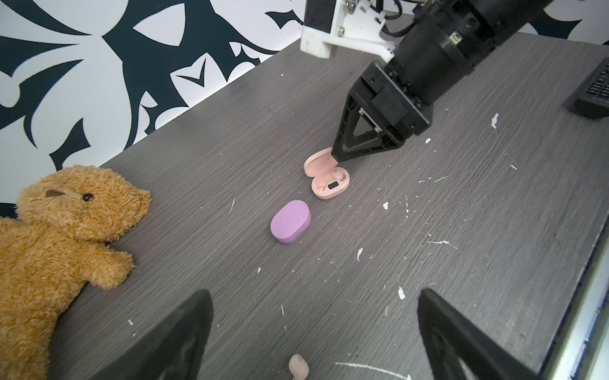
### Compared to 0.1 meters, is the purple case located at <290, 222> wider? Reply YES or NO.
NO.

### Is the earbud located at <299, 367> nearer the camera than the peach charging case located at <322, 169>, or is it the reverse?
The earbud.

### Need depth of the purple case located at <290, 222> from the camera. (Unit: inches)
11 inches.

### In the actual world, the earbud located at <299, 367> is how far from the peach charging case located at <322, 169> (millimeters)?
222 millimeters.

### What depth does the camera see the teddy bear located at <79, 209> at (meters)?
0.30 meters.

